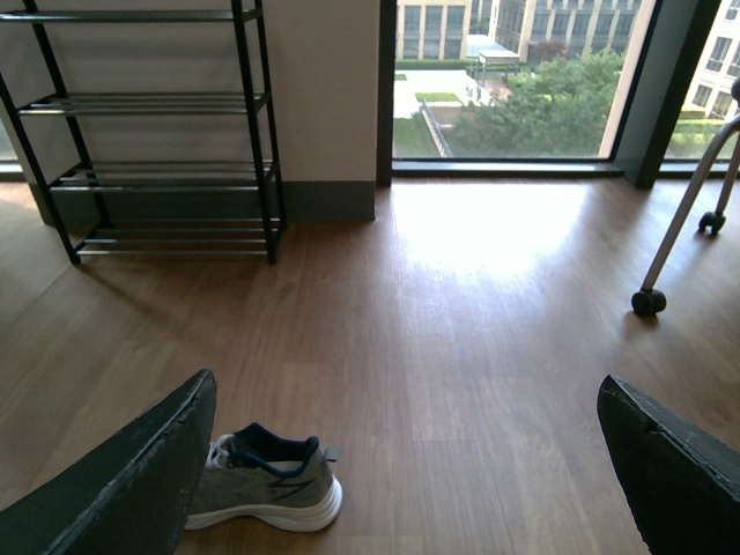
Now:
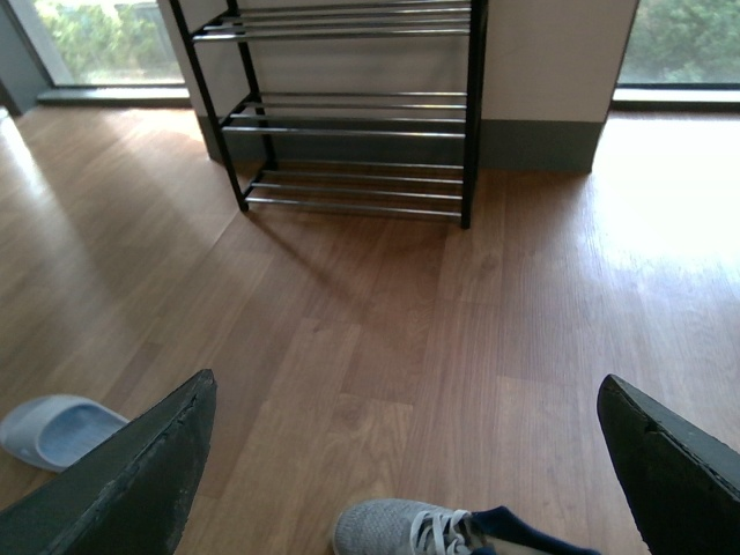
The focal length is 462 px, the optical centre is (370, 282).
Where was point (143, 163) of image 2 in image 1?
out of view
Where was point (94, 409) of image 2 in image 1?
out of view
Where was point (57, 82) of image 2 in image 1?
out of view
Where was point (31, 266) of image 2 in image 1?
out of view
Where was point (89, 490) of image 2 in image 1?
on the gripper
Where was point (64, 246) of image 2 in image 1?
out of view
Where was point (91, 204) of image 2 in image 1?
out of view
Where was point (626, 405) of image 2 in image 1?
on the gripper
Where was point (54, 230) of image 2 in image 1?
out of view
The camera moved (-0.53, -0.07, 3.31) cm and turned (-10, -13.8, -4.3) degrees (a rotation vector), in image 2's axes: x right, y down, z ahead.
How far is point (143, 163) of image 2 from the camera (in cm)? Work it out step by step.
Same point in image 1: out of view, so can't triangulate
Depth by eye ≈ 134.0 cm
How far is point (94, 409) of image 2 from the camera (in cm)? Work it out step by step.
Same point in image 1: out of view, so can't triangulate
Depth by eye ≈ 66.9 cm
